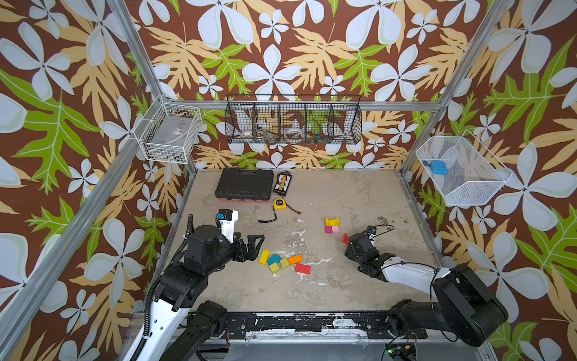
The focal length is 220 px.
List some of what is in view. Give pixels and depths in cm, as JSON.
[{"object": "red flat block", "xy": [299, 268], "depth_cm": 88.8}, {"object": "orange block", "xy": [297, 258], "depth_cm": 90.6}, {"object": "black tool case", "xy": [242, 187], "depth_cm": 110.1}, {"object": "yellow rectangular block", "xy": [265, 256], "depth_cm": 90.6}, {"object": "teal block", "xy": [274, 258], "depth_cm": 88.2}, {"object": "yellow tape measure", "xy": [280, 204], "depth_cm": 105.5}]
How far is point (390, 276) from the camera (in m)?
0.618
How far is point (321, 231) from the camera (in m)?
0.997
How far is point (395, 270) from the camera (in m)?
0.596
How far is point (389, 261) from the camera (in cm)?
63.8
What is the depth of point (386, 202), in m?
1.097
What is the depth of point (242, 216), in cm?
104.2
